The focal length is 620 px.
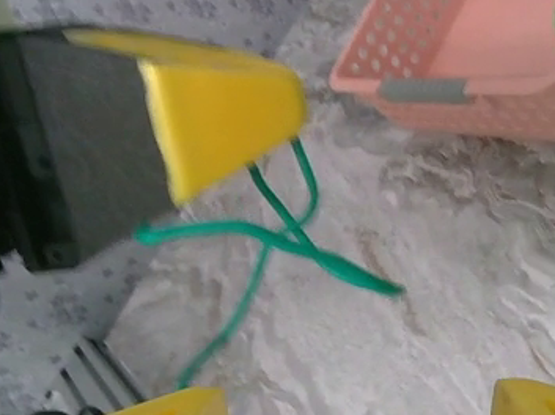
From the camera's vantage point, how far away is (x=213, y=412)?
0.289ft

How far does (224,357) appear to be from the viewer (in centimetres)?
55.0

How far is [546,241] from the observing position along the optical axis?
1.183ft

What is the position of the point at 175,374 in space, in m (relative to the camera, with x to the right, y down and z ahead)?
(-0.093, 0.155, 0.594)

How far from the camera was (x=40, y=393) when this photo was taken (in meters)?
0.78

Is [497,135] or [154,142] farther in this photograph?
[497,135]

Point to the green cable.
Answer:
(299, 246)

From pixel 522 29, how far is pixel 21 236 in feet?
1.36

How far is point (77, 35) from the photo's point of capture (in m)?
0.17

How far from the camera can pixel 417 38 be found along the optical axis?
0.51m

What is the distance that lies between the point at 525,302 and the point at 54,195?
0.28 metres

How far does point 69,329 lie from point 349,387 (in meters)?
0.46

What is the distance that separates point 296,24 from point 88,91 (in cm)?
65.4

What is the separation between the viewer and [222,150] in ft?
0.50

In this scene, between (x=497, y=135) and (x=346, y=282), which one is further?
(x=346, y=282)

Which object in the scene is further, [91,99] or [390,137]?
[390,137]

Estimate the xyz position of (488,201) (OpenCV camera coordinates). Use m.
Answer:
(0.145, -0.004, 0.408)

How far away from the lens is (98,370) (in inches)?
28.06
